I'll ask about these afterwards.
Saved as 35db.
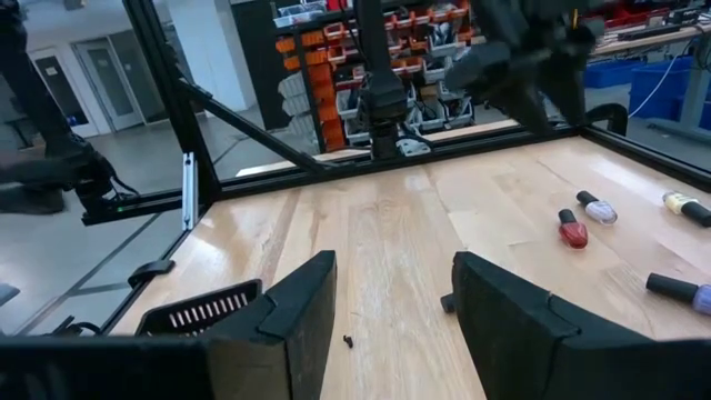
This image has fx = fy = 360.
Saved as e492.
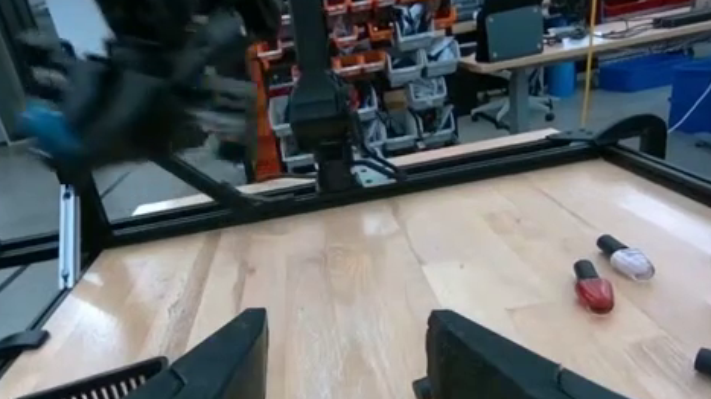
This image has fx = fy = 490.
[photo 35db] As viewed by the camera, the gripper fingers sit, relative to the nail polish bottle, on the left.
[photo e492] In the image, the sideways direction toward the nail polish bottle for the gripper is right.
